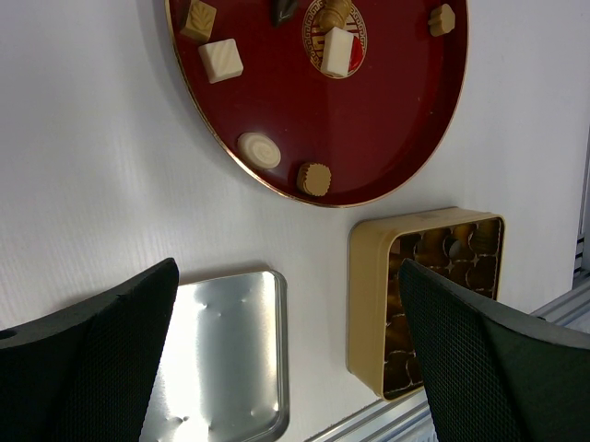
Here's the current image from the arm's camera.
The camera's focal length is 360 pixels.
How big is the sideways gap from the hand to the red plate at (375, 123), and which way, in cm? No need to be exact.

8cm right, roughly.

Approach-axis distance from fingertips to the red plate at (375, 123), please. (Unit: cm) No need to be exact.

Roughly 22cm ahead of the tips.

